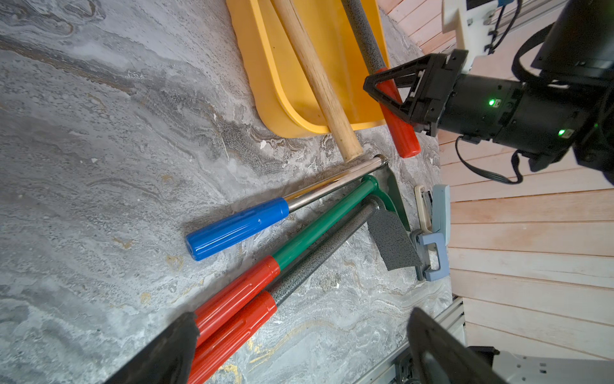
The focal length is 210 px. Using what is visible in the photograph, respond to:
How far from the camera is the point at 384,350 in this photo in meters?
0.390

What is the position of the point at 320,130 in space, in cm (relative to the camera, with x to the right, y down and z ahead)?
(2.1, -6.7, 23.3)

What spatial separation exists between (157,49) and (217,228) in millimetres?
173

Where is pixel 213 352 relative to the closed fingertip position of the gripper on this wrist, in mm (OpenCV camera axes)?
(-79, 80, 96)

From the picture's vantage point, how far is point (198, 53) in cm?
23.3

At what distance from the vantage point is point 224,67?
0.250m

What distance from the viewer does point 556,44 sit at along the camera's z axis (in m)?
0.176

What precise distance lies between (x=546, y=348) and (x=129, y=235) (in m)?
0.905

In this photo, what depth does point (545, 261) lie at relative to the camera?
550 millimetres

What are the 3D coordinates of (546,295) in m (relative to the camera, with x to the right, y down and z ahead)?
(0.624, 0.235, 0.545)

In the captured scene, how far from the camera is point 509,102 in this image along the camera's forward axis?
202mm

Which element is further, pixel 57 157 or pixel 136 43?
pixel 136 43

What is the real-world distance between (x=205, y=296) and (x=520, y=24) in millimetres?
933

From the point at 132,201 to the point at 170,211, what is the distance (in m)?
0.030

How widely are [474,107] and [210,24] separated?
29.5 cm

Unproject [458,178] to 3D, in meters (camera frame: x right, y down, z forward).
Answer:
(0.506, -0.055, 0.691)

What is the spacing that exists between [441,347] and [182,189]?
0.726 ft

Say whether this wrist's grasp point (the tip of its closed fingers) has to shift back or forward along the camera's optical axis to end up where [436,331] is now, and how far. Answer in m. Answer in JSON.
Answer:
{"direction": "back", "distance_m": 0.019}

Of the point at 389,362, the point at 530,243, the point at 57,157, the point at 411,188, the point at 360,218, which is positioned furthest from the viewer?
the point at 530,243

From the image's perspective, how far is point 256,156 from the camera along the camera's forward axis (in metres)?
0.265

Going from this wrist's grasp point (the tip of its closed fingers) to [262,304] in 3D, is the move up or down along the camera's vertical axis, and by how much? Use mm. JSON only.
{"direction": "down", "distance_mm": 56}

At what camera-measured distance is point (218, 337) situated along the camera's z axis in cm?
19.8

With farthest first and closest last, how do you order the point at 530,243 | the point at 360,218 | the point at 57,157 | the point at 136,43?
the point at 530,243 → the point at 360,218 → the point at 136,43 → the point at 57,157

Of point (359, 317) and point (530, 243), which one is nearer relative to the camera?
point (359, 317)

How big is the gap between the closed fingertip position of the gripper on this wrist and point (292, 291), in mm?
165

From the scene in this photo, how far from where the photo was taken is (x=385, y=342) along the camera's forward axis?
0.394 m

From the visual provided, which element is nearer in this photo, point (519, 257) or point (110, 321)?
point (110, 321)
